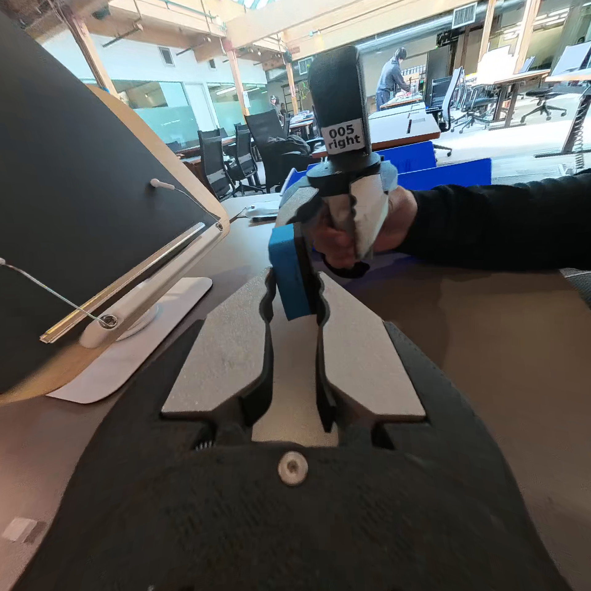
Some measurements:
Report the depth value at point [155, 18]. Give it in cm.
The distance from the camera to point [155, 18] is 470.6 centimetres.
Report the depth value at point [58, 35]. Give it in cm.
The distance from the camera to point [58, 35] is 434.4 centimetres.
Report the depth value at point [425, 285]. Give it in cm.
The distance from the camera to point [425, 285] is 29.9 centimetres.
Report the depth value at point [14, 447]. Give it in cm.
The distance from the camera to point [14, 447] is 22.5 centimetres.
